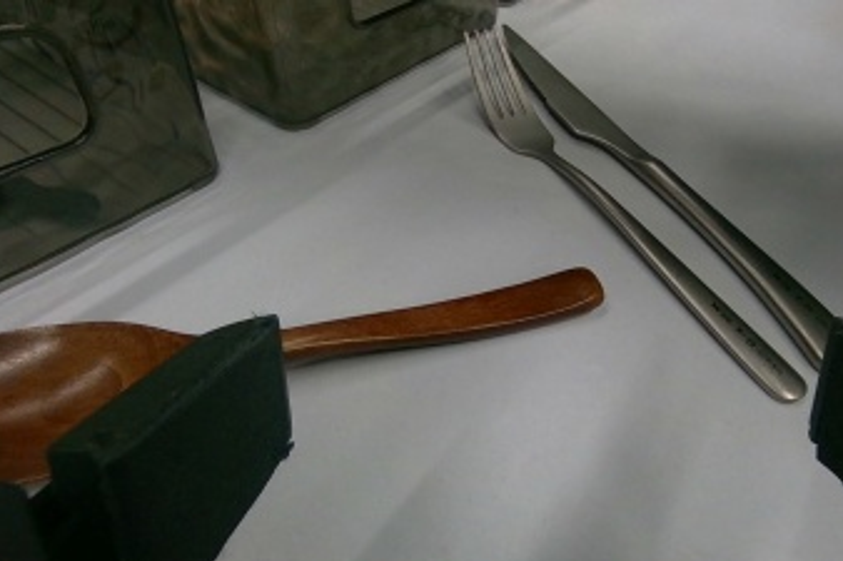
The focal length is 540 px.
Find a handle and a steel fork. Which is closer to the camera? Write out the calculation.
Handle: pixel (557, 295), depth: about 17.2 cm
Steel fork: pixel (517, 125), depth: about 23.6 cm
Compare the depths: 17.2 < 23.6
Closer to the camera: handle
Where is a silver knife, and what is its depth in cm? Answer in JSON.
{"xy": [796, 307], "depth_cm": 18.4}
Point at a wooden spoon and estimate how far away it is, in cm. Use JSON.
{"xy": [51, 370], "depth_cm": 12.5}
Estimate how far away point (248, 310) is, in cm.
16.1
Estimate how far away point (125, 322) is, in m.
0.140
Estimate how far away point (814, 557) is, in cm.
13.5
